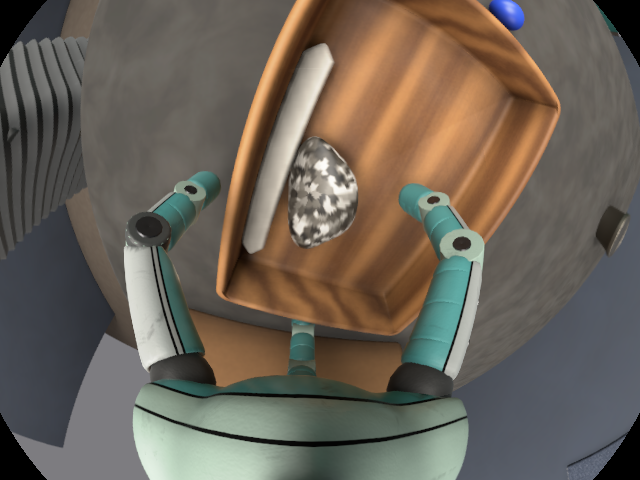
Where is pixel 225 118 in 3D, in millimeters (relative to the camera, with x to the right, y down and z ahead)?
(-59, -76, 114)

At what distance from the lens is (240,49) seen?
3.49 inches

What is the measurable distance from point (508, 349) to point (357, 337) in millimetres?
535

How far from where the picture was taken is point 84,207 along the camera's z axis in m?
0.90

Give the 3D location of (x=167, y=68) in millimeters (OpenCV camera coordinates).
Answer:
(-101, -113, 87)

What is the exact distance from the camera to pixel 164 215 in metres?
0.07

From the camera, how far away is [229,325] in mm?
226

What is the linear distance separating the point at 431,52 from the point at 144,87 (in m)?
0.19

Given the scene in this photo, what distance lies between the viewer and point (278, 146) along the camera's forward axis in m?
0.11

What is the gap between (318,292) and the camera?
0.17 meters

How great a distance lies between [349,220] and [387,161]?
4.6 cm

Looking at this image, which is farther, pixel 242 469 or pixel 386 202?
pixel 386 202

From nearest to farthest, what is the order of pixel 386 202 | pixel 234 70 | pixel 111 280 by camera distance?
pixel 234 70
pixel 386 202
pixel 111 280

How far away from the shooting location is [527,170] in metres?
0.08

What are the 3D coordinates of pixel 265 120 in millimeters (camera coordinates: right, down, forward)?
(-24, -52, 84)

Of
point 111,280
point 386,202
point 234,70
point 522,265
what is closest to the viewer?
point 234,70

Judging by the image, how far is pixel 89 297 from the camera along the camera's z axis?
1.25 meters

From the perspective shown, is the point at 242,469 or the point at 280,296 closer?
the point at 242,469

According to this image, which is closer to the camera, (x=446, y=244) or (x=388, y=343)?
(x=446, y=244)

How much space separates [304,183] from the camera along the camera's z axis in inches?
4.67

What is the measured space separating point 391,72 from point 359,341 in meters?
0.28

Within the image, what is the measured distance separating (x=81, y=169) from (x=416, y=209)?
712 mm
